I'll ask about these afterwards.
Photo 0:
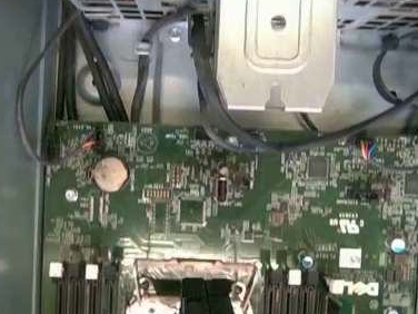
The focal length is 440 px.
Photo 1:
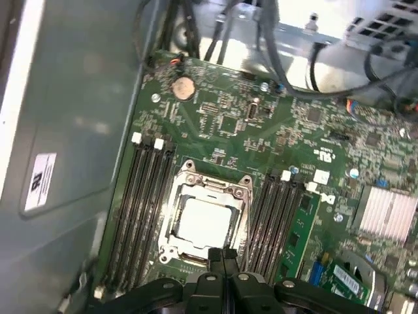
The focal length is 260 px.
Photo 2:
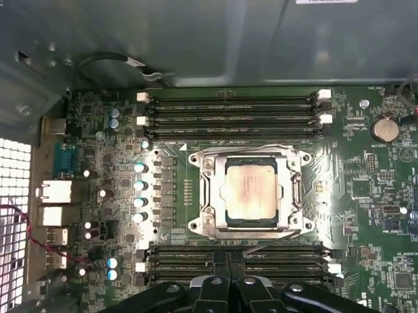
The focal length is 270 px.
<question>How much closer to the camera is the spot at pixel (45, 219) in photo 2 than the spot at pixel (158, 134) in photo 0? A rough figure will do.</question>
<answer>6 centimetres</answer>
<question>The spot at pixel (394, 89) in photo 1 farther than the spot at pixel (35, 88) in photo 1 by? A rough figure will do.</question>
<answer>About 12 centimetres</answer>
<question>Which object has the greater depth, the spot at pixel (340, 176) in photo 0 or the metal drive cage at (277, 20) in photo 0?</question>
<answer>The spot at pixel (340, 176) in photo 0</answer>
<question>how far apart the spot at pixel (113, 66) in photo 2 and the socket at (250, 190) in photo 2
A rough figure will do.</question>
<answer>About 14 centimetres</answer>
